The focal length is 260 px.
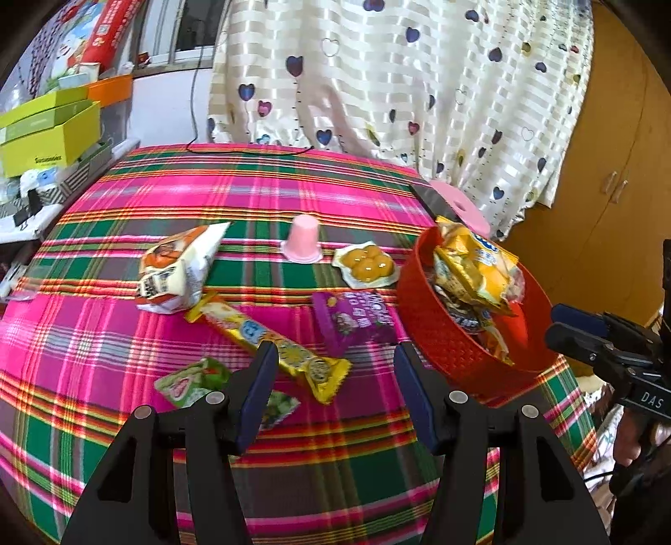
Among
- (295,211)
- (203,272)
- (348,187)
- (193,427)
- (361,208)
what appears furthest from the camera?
(348,187)

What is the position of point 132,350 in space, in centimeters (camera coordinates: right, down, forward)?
(-16.3, 5.6, 15.6)

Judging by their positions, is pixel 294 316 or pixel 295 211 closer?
pixel 294 316

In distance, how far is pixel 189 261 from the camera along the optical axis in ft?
0.554

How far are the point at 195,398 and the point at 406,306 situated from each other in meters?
0.196

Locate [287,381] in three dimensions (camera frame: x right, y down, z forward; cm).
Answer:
(-3.4, 7.4, 17.9)

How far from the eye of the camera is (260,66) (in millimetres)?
446

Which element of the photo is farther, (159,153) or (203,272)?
(159,153)

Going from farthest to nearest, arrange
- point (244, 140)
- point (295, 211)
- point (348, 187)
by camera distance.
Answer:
1. point (244, 140)
2. point (348, 187)
3. point (295, 211)

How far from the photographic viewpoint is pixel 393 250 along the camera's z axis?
33.3 cm

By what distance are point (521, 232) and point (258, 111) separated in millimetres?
1074

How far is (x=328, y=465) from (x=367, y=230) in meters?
0.292

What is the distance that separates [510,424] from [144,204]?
43.2 centimetres

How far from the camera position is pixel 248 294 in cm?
22.9

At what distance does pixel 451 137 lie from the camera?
0.678 meters

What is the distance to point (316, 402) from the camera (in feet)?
0.569

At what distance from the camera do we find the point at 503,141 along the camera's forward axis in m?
0.685

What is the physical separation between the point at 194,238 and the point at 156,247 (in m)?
0.033

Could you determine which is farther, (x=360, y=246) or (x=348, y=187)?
(x=348, y=187)

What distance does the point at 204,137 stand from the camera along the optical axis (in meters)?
0.570

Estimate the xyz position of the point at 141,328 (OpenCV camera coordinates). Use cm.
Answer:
(-16.3, 4.0, 17.3)

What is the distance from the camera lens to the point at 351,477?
0.450 feet

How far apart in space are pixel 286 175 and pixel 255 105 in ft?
0.921
